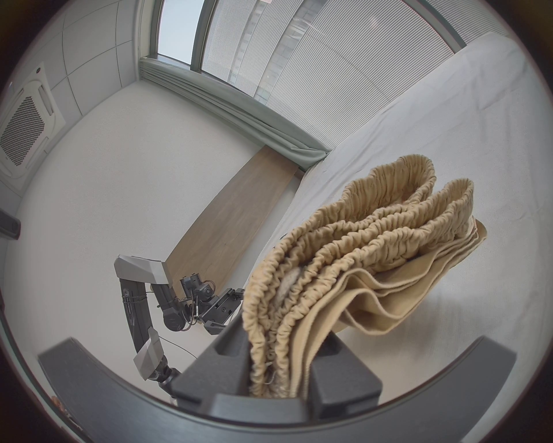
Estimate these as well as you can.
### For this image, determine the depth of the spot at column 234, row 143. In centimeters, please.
Approximately 127.5cm.

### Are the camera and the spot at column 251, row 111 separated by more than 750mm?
Yes

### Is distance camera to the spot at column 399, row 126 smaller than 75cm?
Yes

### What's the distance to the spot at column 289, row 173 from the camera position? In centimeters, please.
The camera is 134.1cm from the spot at column 289, row 173.

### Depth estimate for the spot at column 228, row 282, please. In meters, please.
Maybe 0.888m.

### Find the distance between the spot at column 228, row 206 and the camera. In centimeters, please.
It's 103.9cm away.

